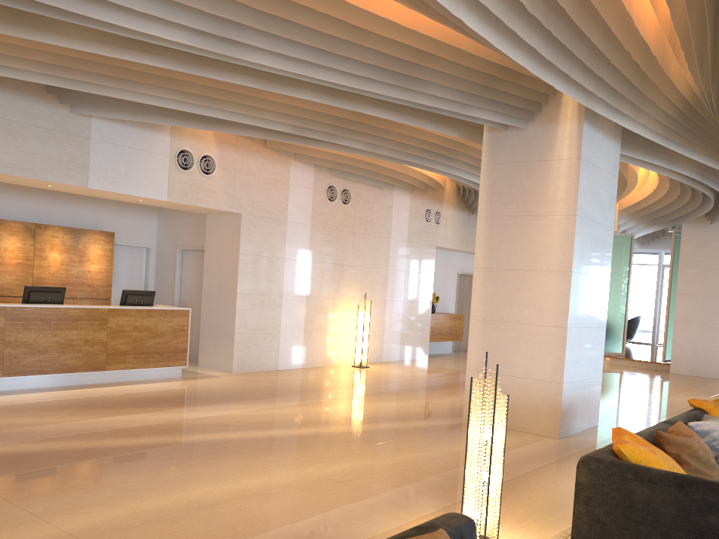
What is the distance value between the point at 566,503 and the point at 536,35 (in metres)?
3.74

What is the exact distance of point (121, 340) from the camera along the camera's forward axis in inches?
369

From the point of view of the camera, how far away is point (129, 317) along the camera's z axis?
944 centimetres

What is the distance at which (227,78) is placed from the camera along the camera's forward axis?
22.5 feet

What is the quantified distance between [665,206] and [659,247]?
8.22 meters

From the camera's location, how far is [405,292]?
14.6 metres

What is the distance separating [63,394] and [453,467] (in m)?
5.03

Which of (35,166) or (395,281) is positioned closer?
(35,166)

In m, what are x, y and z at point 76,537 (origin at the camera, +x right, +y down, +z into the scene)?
(-1.63, 1.55, 3.82)

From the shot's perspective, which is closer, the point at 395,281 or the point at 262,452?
the point at 262,452

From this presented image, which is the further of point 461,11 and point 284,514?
point 461,11

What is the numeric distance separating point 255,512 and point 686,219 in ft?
44.4

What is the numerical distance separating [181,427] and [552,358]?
408 centimetres

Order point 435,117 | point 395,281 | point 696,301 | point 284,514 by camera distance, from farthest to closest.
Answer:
point 696,301, point 395,281, point 435,117, point 284,514

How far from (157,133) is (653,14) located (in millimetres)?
6589

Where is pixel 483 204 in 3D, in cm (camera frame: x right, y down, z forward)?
(150, -78, 811)

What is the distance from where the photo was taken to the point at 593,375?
8030 millimetres

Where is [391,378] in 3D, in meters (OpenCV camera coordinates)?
(0.55, 1.89, 11.44)

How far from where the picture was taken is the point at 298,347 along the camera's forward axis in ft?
39.6

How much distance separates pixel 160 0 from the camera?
5527 mm

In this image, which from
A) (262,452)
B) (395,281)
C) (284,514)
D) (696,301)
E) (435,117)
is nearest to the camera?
(284,514)

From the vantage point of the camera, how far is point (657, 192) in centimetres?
1433

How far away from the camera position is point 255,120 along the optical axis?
8672 mm
